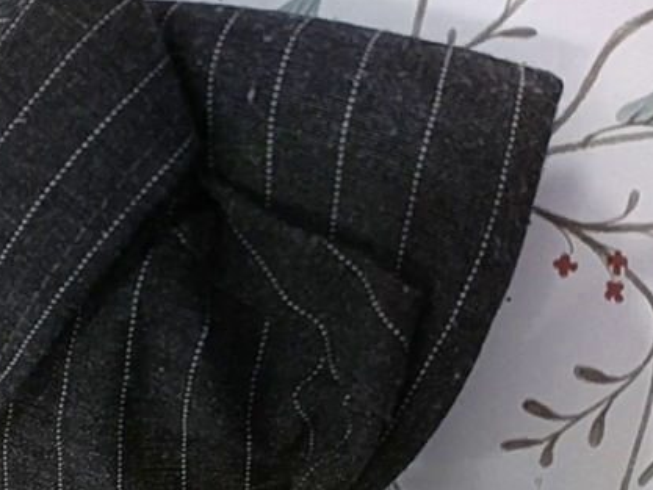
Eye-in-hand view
Q: What's the camera's distance to pixel (x=429, y=204) in meters? Round it. Leave out the unit.
A: 0.08
Q: What's the depth to pixel (x=64, y=401) in meters? Round it. Leave out the unit.
A: 0.09
Q: Kindly provide the distance between pixel (x=443, y=321) and pixel (x=490, y=22). [meters] Round it. Leave out the unit.
A: 0.05
Q: Range to pixel (x=18, y=104) in meters? Round it. Leave out the unit.
A: 0.07
Q: What's the range from the camera to pixel (x=443, y=321) in meters? Round it. Leave out the unit.
A: 0.08
Q: Estimate depth: pixel (x=490, y=22). [meters] Round it. Leave out the unit.
A: 0.09
Q: Report the depth value at pixel (x=165, y=298). [meters] Round it. Leave out the unit.
A: 0.09
Q: Between pixel (x=18, y=104) and pixel (x=412, y=479), what's the distance in meters? Round it. Leave out the unit.
A: 0.10
